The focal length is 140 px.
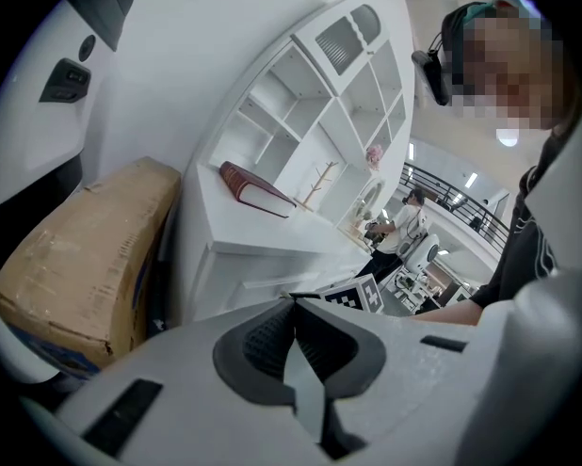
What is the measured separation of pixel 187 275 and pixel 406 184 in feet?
17.27

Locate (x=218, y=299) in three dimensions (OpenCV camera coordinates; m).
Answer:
(-0.115, 0.106, 0.198)

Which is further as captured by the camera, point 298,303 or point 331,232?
point 331,232

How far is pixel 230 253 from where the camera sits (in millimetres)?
157

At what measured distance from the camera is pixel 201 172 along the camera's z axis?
292mm

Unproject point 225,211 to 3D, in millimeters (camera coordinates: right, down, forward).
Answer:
(-98, -33, 202)

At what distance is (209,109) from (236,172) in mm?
394

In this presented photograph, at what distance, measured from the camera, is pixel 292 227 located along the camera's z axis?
13.62 inches

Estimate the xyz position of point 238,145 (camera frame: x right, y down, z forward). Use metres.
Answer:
(-0.240, -0.402, 0.569)

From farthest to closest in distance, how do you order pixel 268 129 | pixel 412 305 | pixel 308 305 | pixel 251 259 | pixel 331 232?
1. pixel 412 305
2. pixel 331 232
3. pixel 268 129
4. pixel 251 259
5. pixel 308 305

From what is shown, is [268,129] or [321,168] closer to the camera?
[268,129]

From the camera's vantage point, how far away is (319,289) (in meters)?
0.51

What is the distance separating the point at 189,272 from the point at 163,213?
0.21 metres

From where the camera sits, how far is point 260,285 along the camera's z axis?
0.24 metres

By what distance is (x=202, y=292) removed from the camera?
0.17m

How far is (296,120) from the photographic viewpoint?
52.9 centimetres

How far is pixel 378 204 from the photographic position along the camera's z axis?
6.950 ft

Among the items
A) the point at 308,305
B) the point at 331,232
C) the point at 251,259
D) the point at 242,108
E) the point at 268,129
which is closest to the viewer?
the point at 308,305

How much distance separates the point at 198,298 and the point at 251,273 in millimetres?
88

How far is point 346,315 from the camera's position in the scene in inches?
2.96

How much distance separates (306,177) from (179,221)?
31.41 inches

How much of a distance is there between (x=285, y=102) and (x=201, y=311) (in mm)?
857
